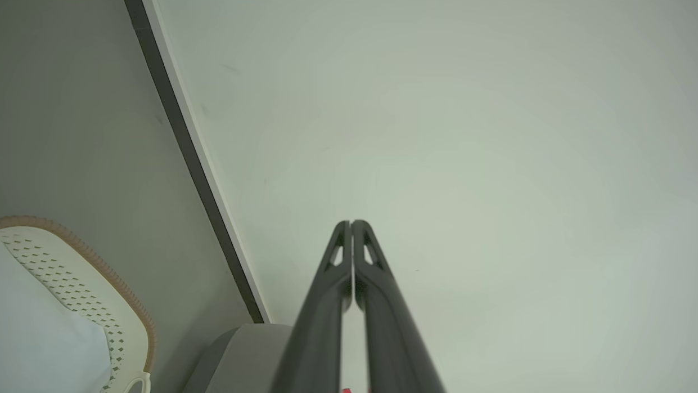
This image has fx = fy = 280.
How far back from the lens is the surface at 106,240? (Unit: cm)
47.7 centimetres.
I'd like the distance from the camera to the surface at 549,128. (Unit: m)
0.611 metres.
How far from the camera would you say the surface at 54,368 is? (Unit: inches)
12.9 inches.
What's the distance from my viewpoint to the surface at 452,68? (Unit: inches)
22.8 inches.
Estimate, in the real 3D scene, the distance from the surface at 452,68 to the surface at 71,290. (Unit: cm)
75.3 centimetres.
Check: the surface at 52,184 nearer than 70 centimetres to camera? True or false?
True.
